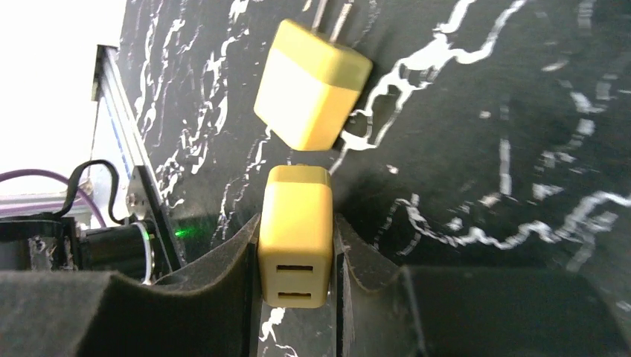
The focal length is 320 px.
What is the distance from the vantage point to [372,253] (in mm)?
94

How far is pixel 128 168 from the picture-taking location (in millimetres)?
409

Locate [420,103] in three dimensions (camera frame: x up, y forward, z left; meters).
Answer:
(0.030, 0.123, -0.040)

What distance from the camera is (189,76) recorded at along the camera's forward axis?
26.8 centimetres

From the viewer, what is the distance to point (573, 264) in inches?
3.59

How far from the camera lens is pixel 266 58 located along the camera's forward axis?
192 mm

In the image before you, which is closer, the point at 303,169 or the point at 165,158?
the point at 303,169

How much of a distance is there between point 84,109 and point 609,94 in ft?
2.10

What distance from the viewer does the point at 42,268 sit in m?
0.24

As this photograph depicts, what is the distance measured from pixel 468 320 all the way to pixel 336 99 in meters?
0.11

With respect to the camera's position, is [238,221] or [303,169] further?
[238,221]

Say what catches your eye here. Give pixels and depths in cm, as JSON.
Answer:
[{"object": "yellow charger block", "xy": [295, 234], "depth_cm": 11.5}, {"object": "yellow plug", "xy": [312, 83], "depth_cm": 12.7}]

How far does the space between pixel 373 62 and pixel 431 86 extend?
30 millimetres

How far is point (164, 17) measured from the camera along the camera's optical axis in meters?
0.30

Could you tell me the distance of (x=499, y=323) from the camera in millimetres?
31

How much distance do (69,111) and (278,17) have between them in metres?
0.50

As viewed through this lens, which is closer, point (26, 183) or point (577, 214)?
point (577, 214)

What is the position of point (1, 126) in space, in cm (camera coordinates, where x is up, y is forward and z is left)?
(8.2, 47.8, 47.1)
